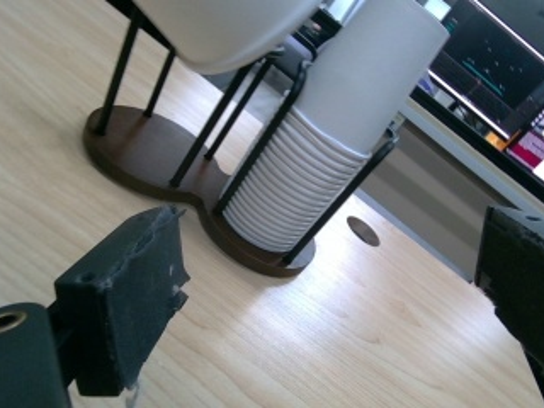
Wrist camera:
Question: quick q: pixel (157, 303) under 0.05 meters from the cam? Return a boolean.
Answer: False

Question: Pixel (514, 147) and pixel (48, 97): which one is nearer to the camera?
Answer: Pixel (48, 97)

Question: what is distance of pixel (408, 330) to the camera
Answer: 0.33 meters

Question: Compared with pixel (424, 60), is pixel (378, 356) closer to the camera? Return a boolean.
Answer: False

